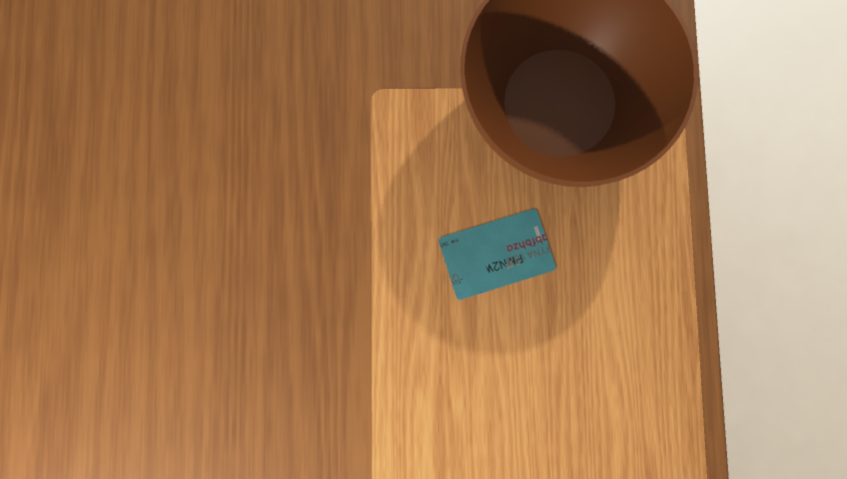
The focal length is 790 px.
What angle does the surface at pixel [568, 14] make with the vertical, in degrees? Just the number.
32

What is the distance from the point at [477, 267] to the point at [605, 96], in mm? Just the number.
182

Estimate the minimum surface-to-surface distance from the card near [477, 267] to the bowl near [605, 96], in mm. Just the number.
37

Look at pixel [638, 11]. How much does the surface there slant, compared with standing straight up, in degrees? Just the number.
22

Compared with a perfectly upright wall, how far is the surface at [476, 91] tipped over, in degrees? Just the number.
27

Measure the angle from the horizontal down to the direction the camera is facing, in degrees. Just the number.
82

